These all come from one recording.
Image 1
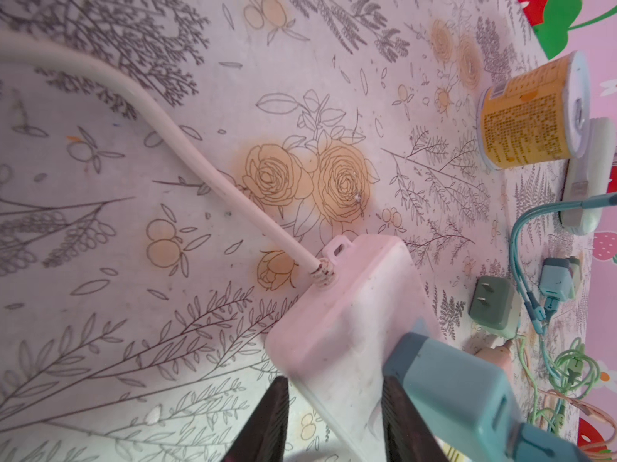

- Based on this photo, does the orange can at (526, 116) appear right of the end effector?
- Yes
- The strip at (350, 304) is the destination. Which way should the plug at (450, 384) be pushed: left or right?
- Left
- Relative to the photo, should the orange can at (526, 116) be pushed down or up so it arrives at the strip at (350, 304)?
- Down
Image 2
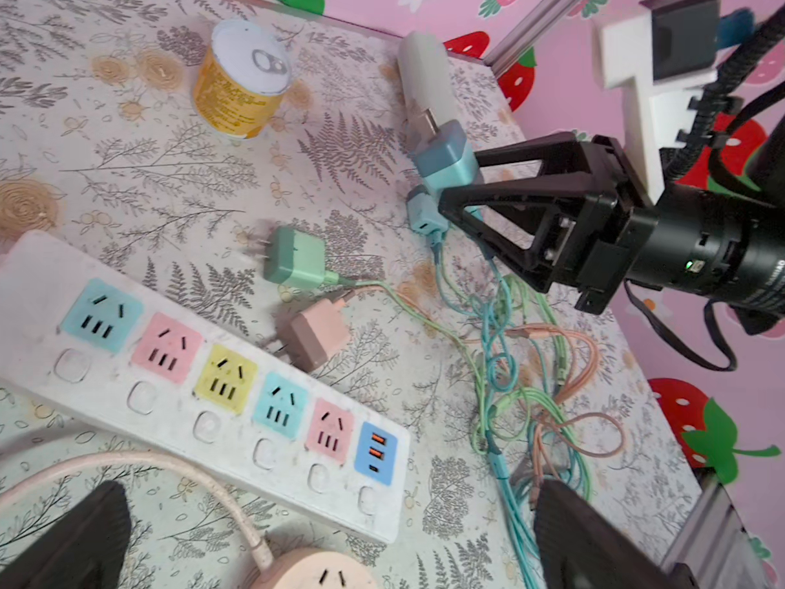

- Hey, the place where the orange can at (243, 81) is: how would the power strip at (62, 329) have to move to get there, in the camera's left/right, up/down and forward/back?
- Right: 79 millimeters, up: 173 millimeters and forward: 110 millimeters
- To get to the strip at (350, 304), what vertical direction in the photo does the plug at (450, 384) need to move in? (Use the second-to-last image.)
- Up
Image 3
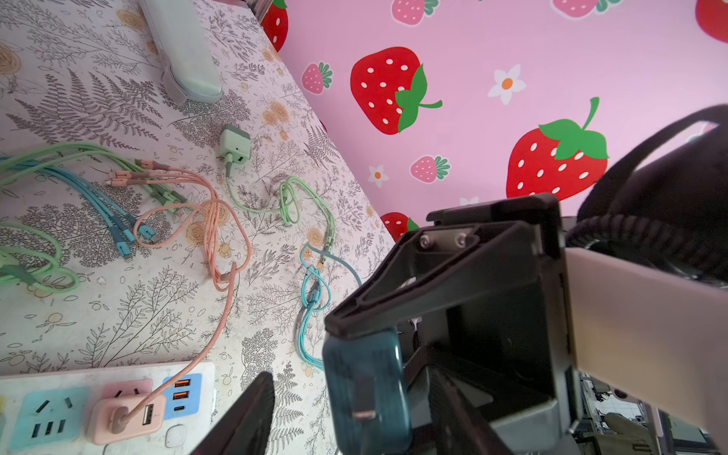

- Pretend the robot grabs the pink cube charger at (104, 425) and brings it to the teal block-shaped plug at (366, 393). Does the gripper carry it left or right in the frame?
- Right
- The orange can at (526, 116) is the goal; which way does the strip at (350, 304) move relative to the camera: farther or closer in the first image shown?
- Farther
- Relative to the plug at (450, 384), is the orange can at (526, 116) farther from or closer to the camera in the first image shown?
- Farther
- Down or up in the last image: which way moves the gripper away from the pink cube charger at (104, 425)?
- Up
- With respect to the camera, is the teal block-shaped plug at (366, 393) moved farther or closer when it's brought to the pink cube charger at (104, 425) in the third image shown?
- Farther
